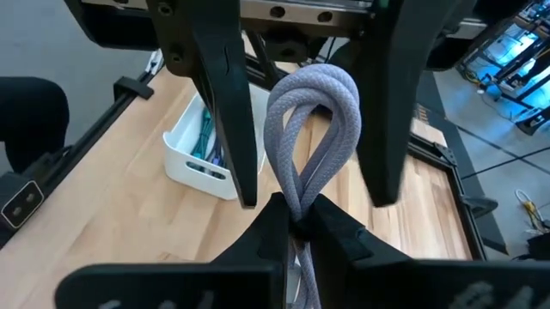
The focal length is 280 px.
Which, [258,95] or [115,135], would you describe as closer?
[115,135]

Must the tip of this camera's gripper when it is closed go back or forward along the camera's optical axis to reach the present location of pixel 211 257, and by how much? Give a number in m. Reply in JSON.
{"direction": "forward", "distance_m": 0.261}

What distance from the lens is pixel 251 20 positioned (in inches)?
4.65

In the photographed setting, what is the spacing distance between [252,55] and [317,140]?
26.6 centimetres

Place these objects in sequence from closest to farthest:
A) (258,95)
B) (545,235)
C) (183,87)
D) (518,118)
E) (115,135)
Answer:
1. (115,135)
2. (258,95)
3. (183,87)
4. (545,235)
5. (518,118)

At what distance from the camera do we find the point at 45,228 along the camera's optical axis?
0.32 m

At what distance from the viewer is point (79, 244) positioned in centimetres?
32.1

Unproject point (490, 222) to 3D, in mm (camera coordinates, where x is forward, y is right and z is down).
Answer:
(2164, 1705, 517)

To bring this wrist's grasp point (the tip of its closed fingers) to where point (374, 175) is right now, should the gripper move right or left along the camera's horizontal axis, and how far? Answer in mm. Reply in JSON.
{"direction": "right", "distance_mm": 23}

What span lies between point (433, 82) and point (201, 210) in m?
3.90

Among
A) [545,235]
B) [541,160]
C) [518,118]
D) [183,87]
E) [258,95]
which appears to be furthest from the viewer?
[518,118]

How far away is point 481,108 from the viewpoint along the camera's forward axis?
3625 mm

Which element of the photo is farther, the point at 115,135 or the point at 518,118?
the point at 518,118

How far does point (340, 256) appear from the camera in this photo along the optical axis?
0.07 m

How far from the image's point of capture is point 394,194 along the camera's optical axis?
86 millimetres

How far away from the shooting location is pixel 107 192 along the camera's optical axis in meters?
0.37

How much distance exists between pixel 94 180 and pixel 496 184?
10.520 ft

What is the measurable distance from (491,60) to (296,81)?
5.76m

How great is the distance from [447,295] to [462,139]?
343.0 cm

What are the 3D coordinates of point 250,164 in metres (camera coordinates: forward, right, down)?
(0.080, -0.007, 0.002)

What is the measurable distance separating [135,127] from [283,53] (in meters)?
0.38

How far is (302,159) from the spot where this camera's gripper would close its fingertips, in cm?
44.0

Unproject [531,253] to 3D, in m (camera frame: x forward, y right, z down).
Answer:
(1.999, 1.870, 0.701)

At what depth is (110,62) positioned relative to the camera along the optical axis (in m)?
0.51

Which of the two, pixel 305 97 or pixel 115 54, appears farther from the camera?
pixel 115 54

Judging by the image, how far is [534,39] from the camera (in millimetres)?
4013

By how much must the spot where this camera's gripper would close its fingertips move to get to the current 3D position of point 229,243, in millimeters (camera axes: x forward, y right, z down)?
(282, -72, 103)
